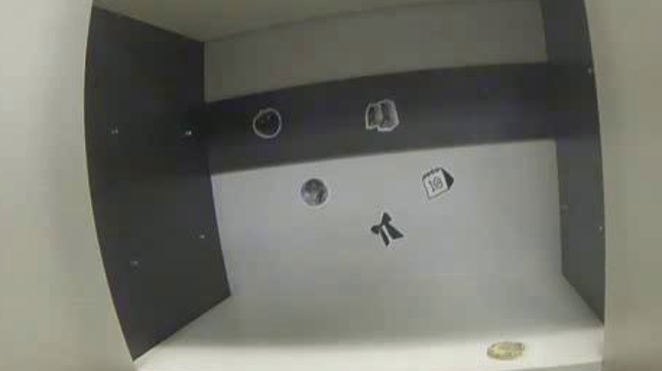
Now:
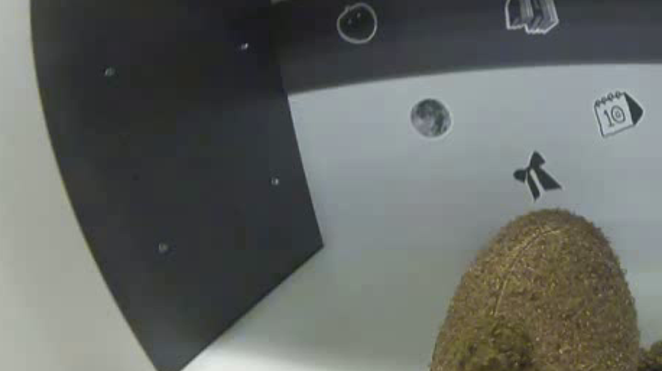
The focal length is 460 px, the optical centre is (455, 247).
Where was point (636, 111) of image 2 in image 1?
[450, 180]
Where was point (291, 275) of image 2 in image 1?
[205, 312]
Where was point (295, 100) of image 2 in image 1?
[216, 179]
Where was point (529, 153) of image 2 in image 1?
[381, 214]
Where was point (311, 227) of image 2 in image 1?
[222, 280]
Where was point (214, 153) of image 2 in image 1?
[167, 206]
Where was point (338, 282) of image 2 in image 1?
[247, 309]
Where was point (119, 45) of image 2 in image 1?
[122, 116]
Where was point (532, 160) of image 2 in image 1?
[383, 219]
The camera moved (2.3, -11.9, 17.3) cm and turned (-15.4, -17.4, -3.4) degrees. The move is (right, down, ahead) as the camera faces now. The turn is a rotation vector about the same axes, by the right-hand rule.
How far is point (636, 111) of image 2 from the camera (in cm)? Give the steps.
In image 1: (450, 180)
Lens distortion: too large to triangulate
Estimated depth ≈ 35.9 cm
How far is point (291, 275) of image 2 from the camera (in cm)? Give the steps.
In image 1: (205, 312)
Lens distortion: too large to triangulate
Estimated depth ≈ 46.4 cm
